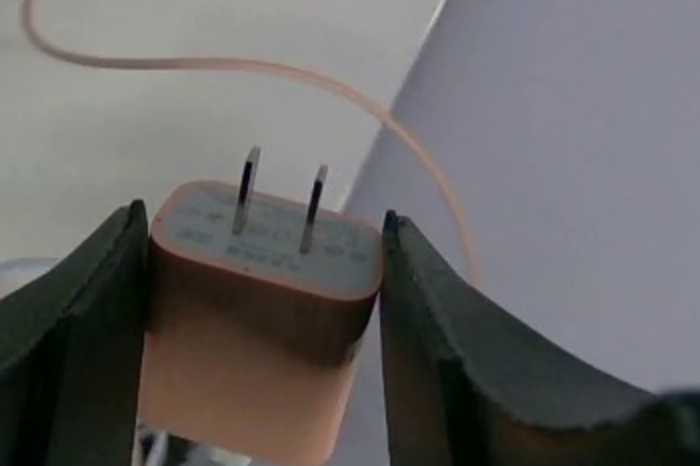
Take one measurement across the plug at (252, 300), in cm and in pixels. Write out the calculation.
Real size ≈ 5.1 cm
Edge pixels: (212, 444), (282, 198)
Size in the image = √((282 − 212)² + (444 − 198)²) = 256 px
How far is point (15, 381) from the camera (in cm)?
7.2
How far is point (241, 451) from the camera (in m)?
0.154
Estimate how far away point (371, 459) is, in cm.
85.1
